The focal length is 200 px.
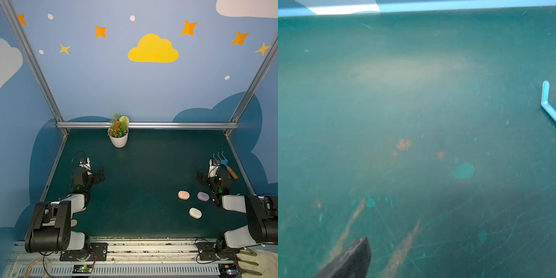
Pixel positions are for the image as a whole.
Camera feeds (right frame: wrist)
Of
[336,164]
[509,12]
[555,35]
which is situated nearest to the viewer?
[336,164]

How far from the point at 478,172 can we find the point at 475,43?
20.8 cm

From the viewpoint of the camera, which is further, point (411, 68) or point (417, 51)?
point (417, 51)

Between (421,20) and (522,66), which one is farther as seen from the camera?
(421,20)

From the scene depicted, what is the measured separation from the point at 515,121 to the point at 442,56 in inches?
5.83

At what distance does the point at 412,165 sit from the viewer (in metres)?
0.197

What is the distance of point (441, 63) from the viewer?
279mm

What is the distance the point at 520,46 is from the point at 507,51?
0.025 meters

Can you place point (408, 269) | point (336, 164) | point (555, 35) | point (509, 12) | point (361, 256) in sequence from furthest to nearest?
point (509, 12)
point (555, 35)
point (336, 164)
point (408, 269)
point (361, 256)

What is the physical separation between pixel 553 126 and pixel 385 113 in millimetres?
188

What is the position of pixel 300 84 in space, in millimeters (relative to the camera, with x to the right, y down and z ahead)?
(-148, -68, 300)

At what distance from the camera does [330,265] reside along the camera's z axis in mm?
86

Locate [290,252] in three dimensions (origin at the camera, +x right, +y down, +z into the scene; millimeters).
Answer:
(-91, 80, 178)

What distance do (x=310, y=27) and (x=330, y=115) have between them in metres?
0.225

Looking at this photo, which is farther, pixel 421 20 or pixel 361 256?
pixel 421 20

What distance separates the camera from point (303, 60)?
333 mm

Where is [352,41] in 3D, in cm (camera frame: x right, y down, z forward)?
(-9.9, -14.9, 34.7)

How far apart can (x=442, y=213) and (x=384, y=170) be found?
0.225 feet

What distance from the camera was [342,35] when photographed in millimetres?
363

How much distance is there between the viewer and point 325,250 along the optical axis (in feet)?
0.564

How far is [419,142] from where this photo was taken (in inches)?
8.28

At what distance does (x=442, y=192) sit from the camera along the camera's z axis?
6.91 inches

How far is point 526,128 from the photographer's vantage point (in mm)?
192
